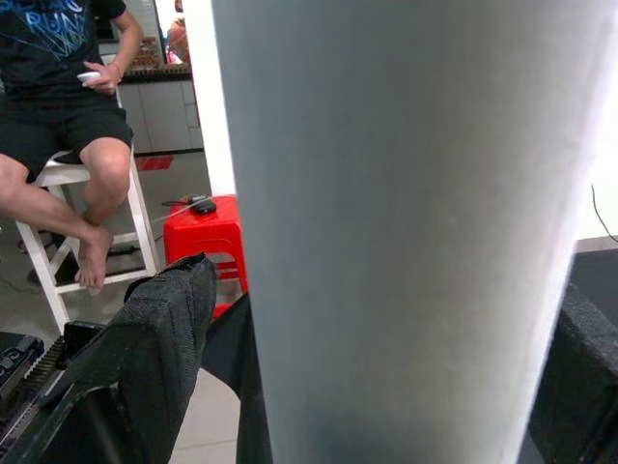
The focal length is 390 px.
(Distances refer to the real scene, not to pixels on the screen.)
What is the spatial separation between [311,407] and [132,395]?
30mm

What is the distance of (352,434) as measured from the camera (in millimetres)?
66

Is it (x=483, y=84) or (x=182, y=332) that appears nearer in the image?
(x=483, y=84)

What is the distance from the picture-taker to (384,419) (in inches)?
2.50

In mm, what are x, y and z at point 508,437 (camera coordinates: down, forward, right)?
(39, 73, 37)

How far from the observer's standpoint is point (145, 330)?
6.8cm

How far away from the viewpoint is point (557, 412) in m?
0.069

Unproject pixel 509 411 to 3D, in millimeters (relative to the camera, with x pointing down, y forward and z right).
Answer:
(33, 70, 36)

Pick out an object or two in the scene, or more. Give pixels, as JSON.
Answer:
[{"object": "red stool", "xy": [204, 237]}, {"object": "person", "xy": [68, 107]}]

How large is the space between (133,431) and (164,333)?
1.6cm

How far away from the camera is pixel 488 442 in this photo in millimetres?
71

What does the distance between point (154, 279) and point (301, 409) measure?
4.1 cm

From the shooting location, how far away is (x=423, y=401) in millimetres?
62

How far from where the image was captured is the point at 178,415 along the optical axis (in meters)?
0.077

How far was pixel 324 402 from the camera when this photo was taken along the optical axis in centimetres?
6.6

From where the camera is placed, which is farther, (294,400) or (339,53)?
(294,400)

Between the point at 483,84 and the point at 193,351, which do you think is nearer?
the point at 483,84
